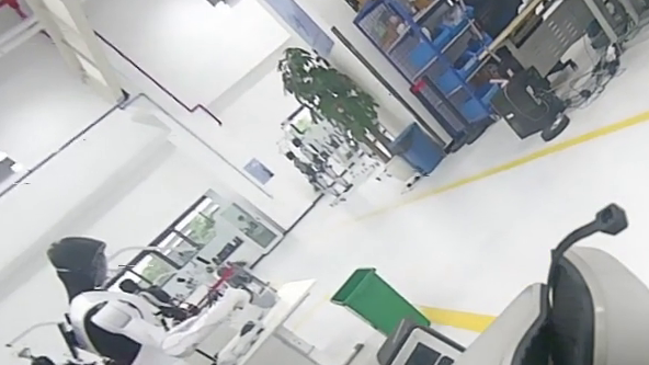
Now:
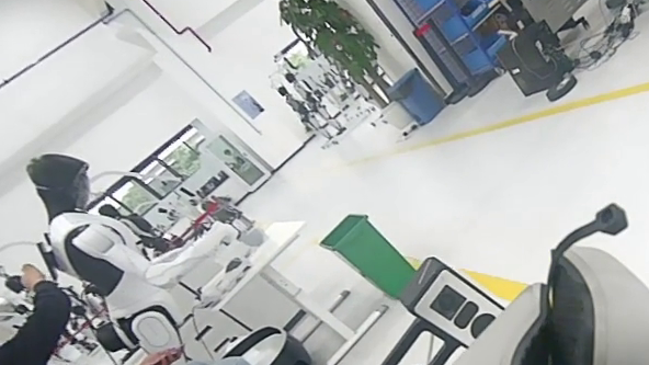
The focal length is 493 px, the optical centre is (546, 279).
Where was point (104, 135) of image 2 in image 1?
[123, 213]
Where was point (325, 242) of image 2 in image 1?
[335, 298]
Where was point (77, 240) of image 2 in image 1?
[95, 318]
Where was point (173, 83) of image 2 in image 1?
[187, 158]
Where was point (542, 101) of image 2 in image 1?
[537, 142]
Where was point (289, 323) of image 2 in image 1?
out of view
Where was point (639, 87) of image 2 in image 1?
[630, 119]
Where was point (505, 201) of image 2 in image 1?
[509, 241]
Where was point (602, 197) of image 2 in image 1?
hidden
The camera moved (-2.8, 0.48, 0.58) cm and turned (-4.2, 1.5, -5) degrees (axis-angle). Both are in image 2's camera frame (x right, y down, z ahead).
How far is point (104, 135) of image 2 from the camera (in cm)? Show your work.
Match in image 1: (123, 213)
Lens distortion: small
With the camera's turn undone = (123, 213) rotated by (4.2, -1.5, 5) degrees = (102, 135)
Shift in x = 102 - 104 = -2 px, too small to triangulate
Depth by eye ~ 553.0 cm
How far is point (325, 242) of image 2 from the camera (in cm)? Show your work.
Match in image 1: (335, 298)
Lens distortion: small
With the camera's turn undone = (335, 298) rotated by (4.2, -1.5, 5) degrees = (320, 243)
Shift in x = 320 - 325 = -5 px, too small to triangulate
Depth by eye ~ 256.6 cm
